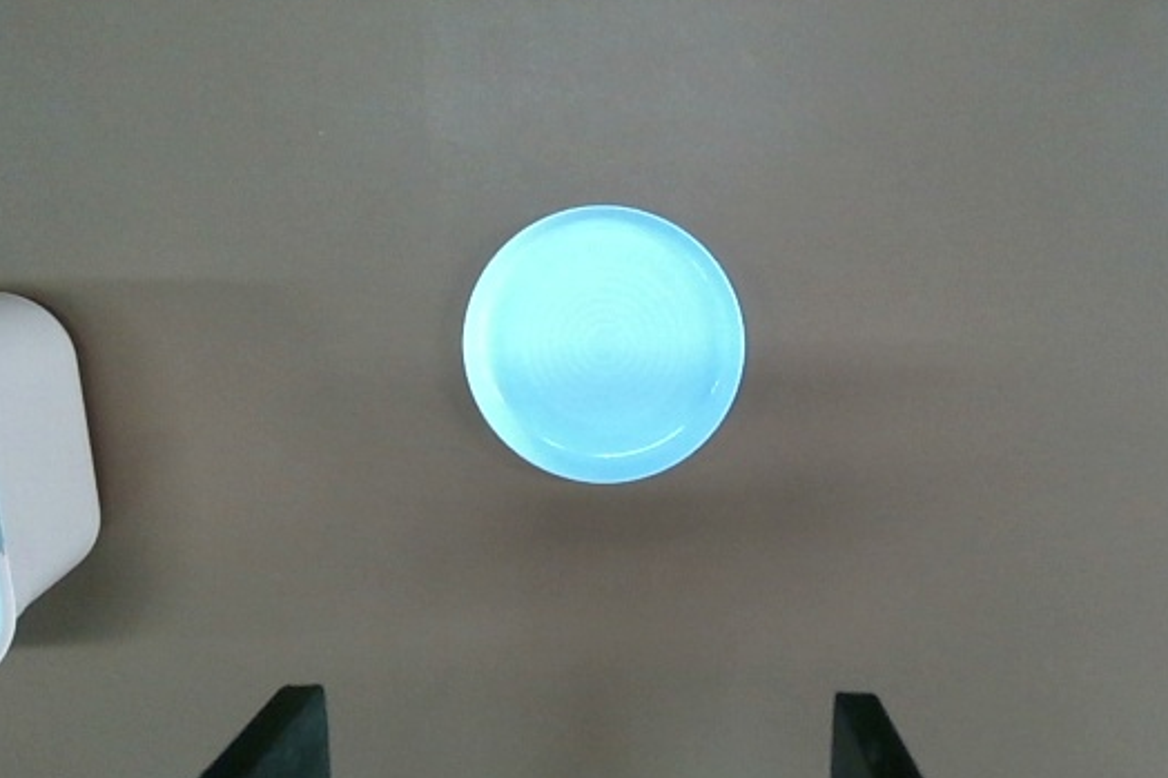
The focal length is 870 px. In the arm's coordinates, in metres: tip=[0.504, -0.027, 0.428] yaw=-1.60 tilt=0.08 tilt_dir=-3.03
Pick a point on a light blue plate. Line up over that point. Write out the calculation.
Light blue plate: at (602, 339)
Going straight down, the gripper lands at: (615, 363)
Error right in the picture: about -0.007 m
Error up in the picture: about 0.016 m
Picture right, in the arm's axes = (cos(yaw), sin(yaw)) = (cos(-1.60), sin(-1.60)) = (-0.029, -1.000)
Picture up, in the arm's axes = (-sin(yaw), cos(yaw)) = (1.000, -0.029)
Move = error right * picture right + error up * picture up = -0.007 * (-0.029, -1.000) + 0.016 * (1.000, -0.029) = (0.016, 0.007) m
New position = tip + move = (0.504, -0.027) + (0.016, 0.007) = (0.520, -0.020) m
Distance to move = sqrt(0.016^2 + 0.007^2) = 0.017 m
Lined up to begin with (within 0.02 m)? 0.017 < 0.02, so yes
